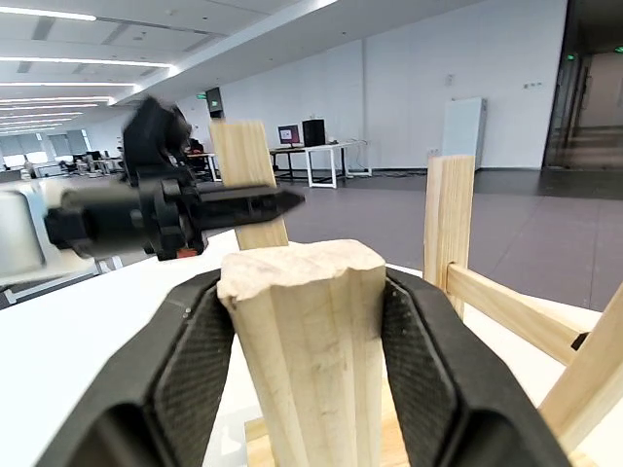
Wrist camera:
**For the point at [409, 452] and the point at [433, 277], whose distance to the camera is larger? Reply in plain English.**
Comparing the point at [409, 452] with the point at [433, 277], the object at greater depth is the point at [433, 277].

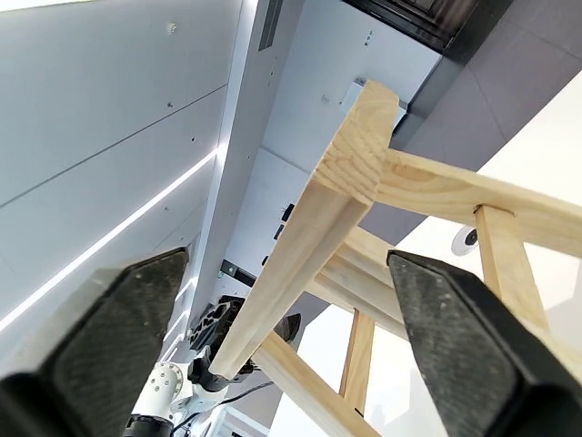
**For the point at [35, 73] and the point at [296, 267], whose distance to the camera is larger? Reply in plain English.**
Comparing the point at [35, 73] with the point at [296, 267], the object at greater depth is the point at [35, 73].

